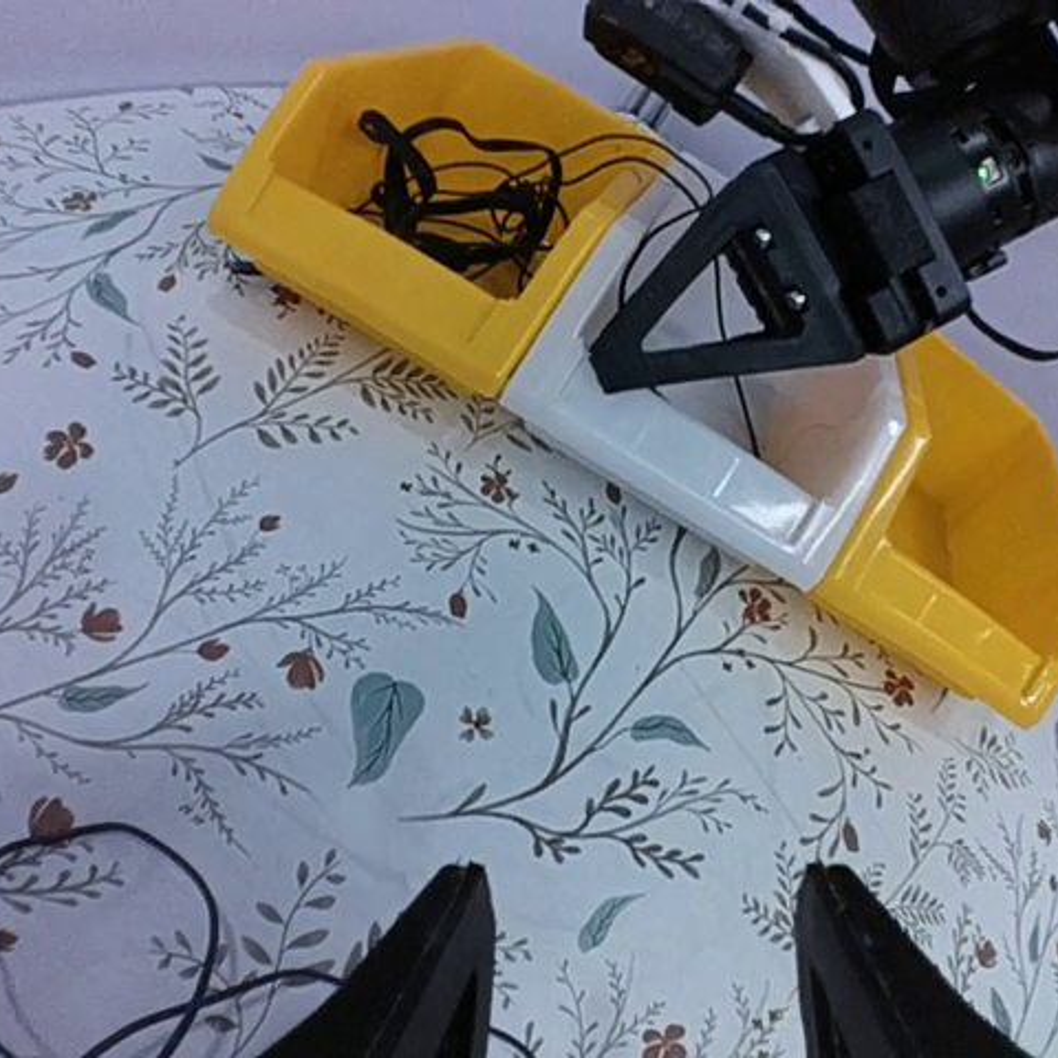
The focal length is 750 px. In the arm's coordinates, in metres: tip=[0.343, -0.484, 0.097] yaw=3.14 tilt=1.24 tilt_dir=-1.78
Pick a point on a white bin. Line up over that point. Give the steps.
White bin: pixel (827, 497)
Where the gripper would land: (450, 967)
Error right in the picture ≈ 0.090 m
Error up in the picture ≈ 0.146 m
Picture right, in the arm's axes = (cos(yaw), sin(yaw)) = (cos(3.14), sin(3.14)) = (-1.000, 0.002)
Picture up, in the arm's axes = (-sin(yaw), cos(yaw)) = (-0.002, -1.000)
Move = error right · picture right + error up · picture up = 0.090 · (-1.000, 0.002) + 0.146 · (-0.002, -1.000) = (-0.090, -0.146) m
New position = tip + move = (0.343, -0.484) + (-0.090, -0.146) = (0.253, -0.630) m
Length of the move = √((-0.090)² + (-0.146)²) = 0.172 m
Already lined up (within 0.02 m)? 0.172 ≥ 0.02, so no
